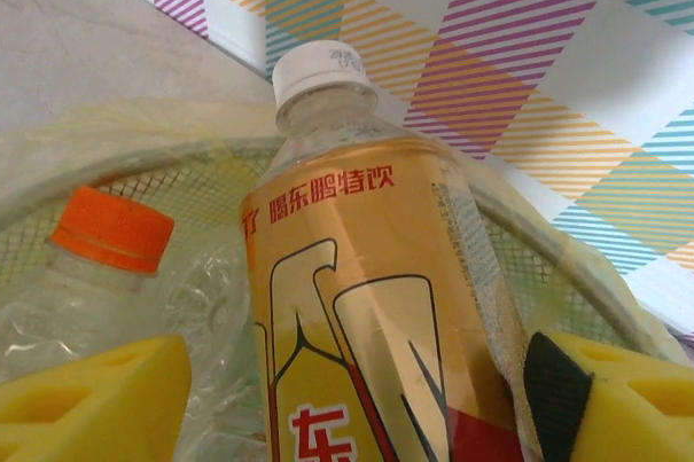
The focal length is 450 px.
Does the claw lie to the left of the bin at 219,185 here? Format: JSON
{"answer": false}
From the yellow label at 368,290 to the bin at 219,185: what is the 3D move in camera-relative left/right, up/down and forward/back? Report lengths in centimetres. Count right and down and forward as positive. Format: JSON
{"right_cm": -4.9, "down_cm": -2.2, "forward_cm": 6.3}
